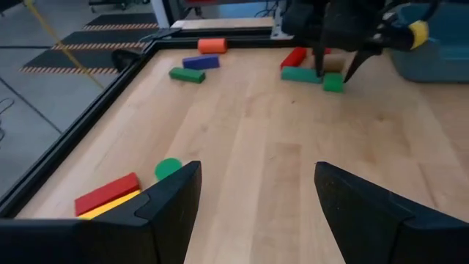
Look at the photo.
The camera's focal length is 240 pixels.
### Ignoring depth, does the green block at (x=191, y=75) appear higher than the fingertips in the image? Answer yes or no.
Yes.

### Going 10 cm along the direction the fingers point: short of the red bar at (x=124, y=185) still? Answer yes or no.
yes

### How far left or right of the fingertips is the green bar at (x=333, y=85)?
Around 6.0 in right.

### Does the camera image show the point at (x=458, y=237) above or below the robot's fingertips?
The point at (x=458, y=237) appears below the robot's fingertips in the camera image.

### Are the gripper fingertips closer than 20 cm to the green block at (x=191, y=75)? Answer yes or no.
no

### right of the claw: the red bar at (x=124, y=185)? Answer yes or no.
no

